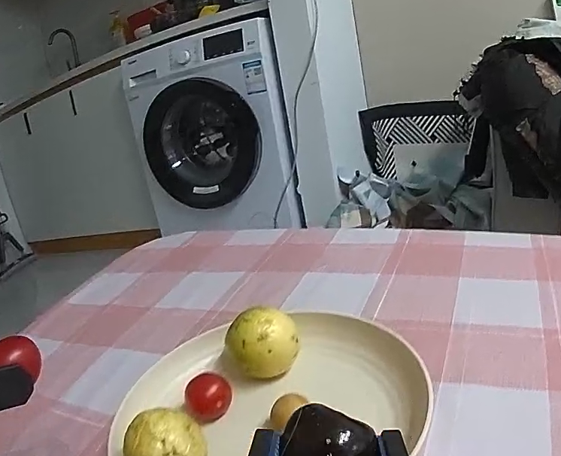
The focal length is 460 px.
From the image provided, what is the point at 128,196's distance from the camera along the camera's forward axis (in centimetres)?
232.0

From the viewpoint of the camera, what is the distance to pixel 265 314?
296 millimetres

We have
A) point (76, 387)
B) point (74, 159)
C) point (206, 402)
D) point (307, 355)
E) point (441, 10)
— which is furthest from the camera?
point (74, 159)

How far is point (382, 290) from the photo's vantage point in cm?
39.3

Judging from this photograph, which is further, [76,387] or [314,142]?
[314,142]

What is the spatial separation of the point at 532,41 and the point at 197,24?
4.091 feet

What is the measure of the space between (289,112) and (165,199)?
706 millimetres

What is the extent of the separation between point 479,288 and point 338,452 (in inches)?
12.07

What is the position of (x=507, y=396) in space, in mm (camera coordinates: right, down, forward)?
(136, 96, 238)

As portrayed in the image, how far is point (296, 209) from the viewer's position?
1870 mm

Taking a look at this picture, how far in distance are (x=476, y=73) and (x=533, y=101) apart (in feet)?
0.77

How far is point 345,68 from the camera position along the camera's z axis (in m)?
1.86

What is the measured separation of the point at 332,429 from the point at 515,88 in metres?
1.09

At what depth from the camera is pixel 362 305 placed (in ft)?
1.24

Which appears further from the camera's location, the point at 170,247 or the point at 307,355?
the point at 170,247

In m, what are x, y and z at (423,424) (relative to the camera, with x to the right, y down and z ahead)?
(0.071, 0.096, 0.205)

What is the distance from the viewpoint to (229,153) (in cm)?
185.6

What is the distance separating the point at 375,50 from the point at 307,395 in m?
1.88

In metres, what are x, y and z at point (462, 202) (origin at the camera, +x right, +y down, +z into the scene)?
(0.660, -0.112, 1.607)

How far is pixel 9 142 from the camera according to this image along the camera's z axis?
249.6cm

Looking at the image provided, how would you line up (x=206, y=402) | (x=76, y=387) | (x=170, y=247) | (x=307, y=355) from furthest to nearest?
(x=170, y=247) → (x=76, y=387) → (x=307, y=355) → (x=206, y=402)

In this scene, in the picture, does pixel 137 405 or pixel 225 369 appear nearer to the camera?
pixel 137 405

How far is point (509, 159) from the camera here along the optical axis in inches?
40.47
